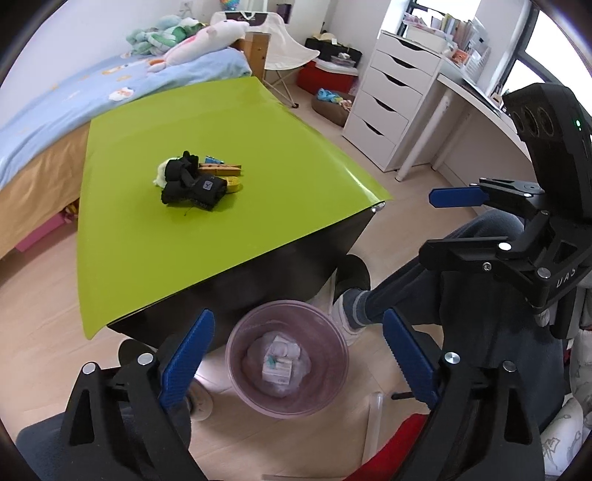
The surface at 360,126 from the surface at 480,254, distance (centimetres)? Roughly is fine.
118
Seen from the camera, which is farther off, the small box seen at 277,371 or the worktop seen at 229,155?
small box
Is it the surface at 285,366 or the surface at 371,167 that's closer to the camera?
surface at 285,366
depth from camera for the surface at 360,126
Answer in centimetres. Roughly is fine.
104
How far away does the surface at 480,254 sit from the point where this was shot (centimetres)? Roughly is fine.
9
The small box seen at 277,371 and the worktop seen at 229,155: distance (centimetres)? Roughly is fine.
45
Range to the surface at 266,211 (centimetres)? Roughly is fine.
27
what is distance between the surface at 285,366 and the surface at 266,211
Answer in centimetres. Roughly is fine.
37
